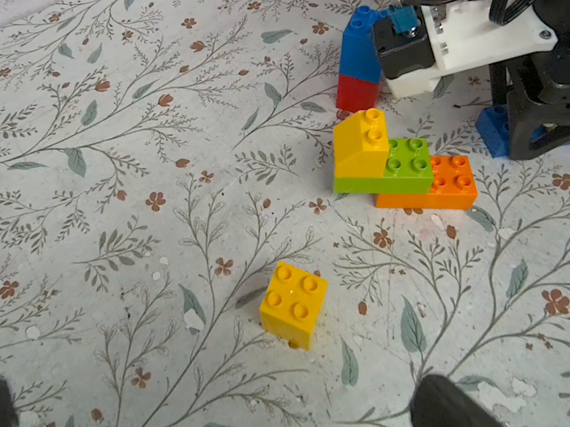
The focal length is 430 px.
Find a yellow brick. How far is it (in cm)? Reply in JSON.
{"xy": [297, 290], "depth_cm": 25.1}
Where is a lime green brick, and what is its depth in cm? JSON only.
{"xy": [408, 167], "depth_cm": 28.5}
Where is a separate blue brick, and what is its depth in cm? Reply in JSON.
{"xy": [357, 64], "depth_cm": 33.0}
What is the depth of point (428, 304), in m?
0.272
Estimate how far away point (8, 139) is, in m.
0.411
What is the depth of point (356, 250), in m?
0.299
